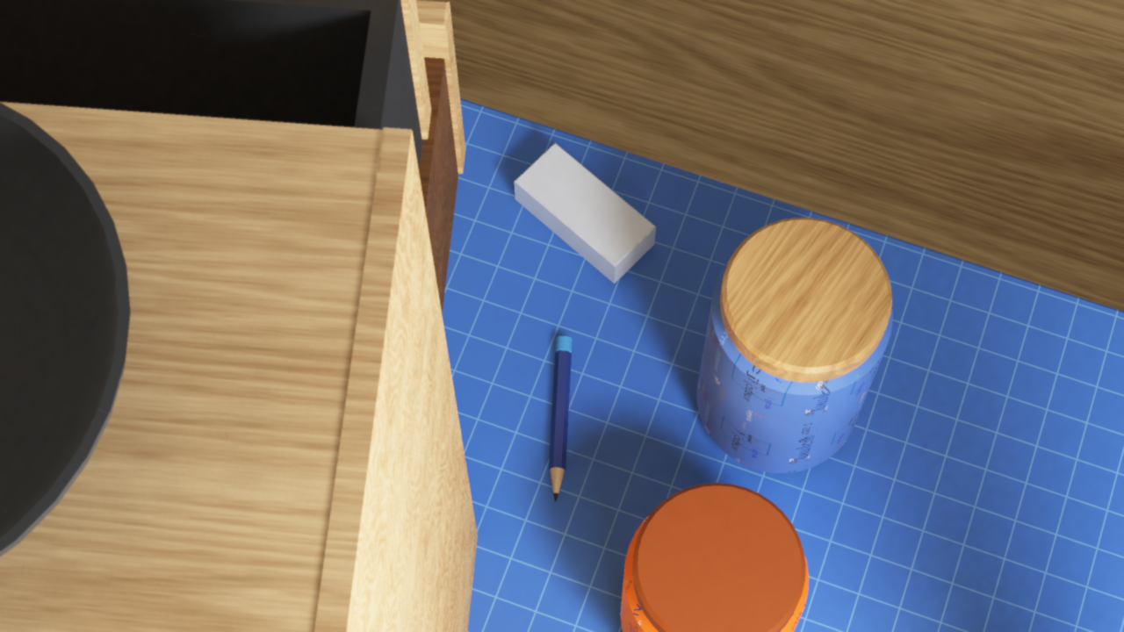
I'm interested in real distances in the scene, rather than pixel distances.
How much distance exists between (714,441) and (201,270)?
1.478 ft

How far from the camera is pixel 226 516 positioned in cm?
50.1

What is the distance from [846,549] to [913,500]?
0.138 ft

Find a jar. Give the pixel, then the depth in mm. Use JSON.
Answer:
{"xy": [793, 343], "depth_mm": 817}

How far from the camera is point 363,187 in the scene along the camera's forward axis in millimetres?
538

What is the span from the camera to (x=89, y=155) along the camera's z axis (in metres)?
0.542

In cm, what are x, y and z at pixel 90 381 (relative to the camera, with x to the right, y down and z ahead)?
(-12.3, 1.7, 49.6)

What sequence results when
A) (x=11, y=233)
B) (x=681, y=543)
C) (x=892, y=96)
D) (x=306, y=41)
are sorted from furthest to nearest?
(x=892, y=96)
(x=681, y=543)
(x=306, y=41)
(x=11, y=233)

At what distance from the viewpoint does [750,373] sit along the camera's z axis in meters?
0.832

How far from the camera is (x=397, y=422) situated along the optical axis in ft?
1.847

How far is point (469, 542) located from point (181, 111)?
28.5 cm

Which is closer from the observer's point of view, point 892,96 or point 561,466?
point 561,466

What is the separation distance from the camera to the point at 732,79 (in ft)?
6.142

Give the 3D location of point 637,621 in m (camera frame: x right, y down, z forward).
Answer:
(0.033, 0.133, 0.833)

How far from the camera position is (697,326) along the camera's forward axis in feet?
3.172

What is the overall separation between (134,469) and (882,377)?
0.527 meters

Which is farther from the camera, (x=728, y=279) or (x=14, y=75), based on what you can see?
(x=728, y=279)

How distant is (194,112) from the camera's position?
0.672 m
